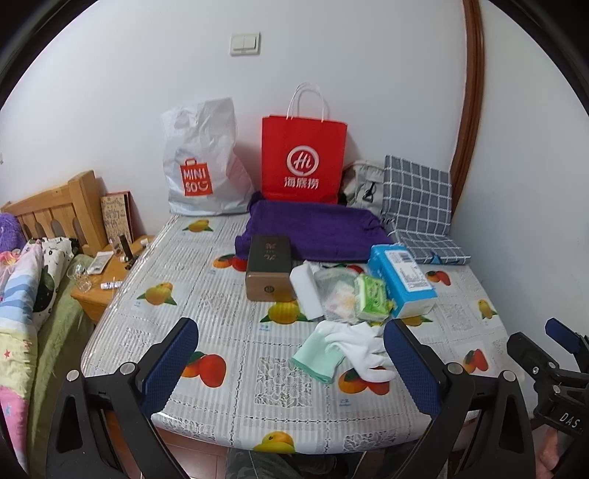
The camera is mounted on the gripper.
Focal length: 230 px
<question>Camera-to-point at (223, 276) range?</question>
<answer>17.2 inches</answer>
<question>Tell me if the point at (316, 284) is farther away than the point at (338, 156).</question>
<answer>no</answer>
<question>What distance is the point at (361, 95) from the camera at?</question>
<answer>21.7 inches</answer>
